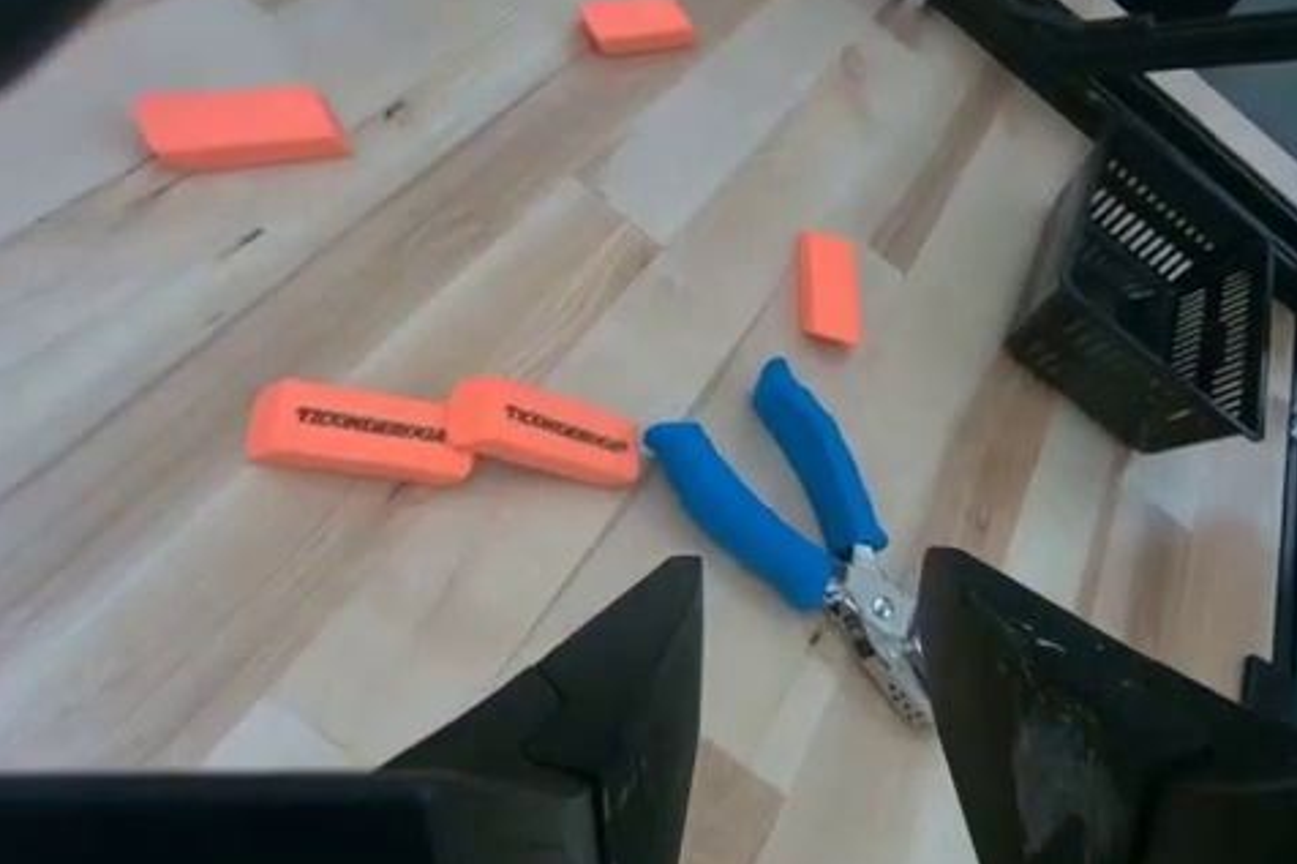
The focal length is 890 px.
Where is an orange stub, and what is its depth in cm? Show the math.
Pixel: (339, 429)
Edge pixels: (357, 472), (367, 391)
Size in pixels = sqrt((367 - 357)^2 + (472 - 391)^2) = 82 px
True size ≈ 2.3 cm
Depth = focal length * true size / size in pixels = 890 * 2.3 / 82 = 25.0 cm
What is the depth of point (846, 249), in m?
0.367
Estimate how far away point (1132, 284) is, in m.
0.478
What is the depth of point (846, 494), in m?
0.298
